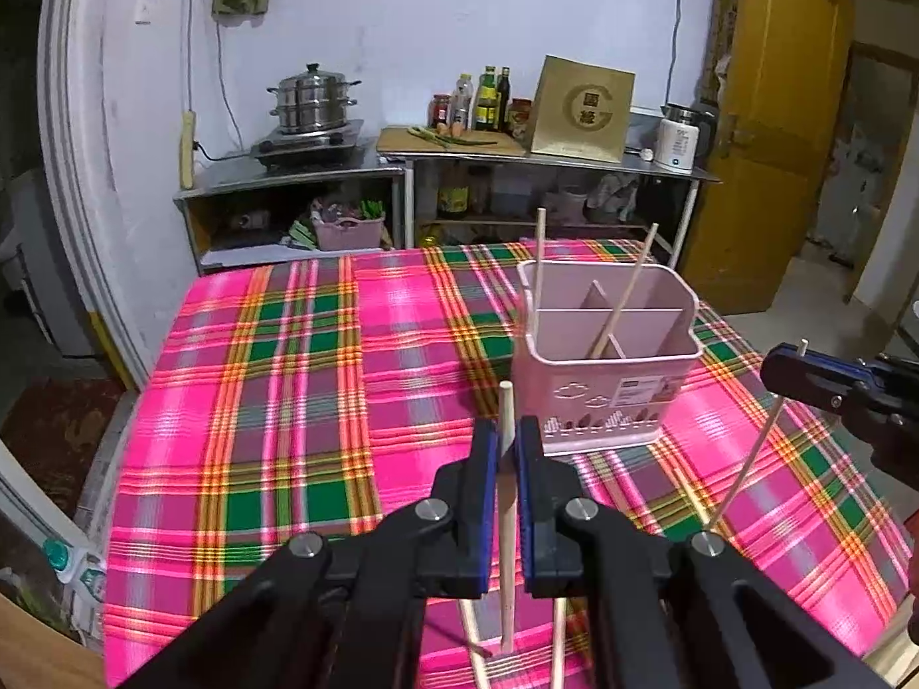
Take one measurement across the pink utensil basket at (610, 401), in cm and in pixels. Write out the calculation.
True span ~ 16.8 cm
Edges: (604, 449), (609, 263)
Apparent span = sqrt((609 - 604)**2 + (449 - 263)**2) = 186 px
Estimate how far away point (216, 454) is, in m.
0.293
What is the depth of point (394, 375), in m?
0.407
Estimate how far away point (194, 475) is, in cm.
26.9
